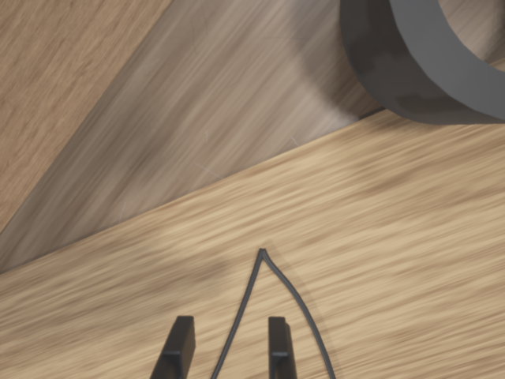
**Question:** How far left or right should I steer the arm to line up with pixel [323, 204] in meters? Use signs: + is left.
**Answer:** -0.041

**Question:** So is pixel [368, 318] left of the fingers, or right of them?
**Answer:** right

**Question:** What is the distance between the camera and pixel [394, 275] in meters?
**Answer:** 0.151

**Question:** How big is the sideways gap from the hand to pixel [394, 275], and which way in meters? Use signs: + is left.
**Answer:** -0.079

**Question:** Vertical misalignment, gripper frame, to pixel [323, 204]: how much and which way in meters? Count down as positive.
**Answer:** -0.028

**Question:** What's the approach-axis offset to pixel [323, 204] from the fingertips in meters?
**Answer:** 0.057

